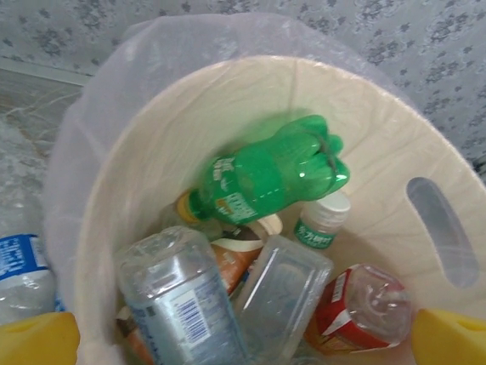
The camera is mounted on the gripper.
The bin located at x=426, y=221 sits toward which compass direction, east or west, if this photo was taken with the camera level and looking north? East.
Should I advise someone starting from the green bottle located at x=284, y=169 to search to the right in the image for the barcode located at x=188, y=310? No.
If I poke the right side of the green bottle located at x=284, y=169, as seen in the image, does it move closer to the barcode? Yes.
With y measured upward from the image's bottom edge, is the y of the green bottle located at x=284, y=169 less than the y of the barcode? No.
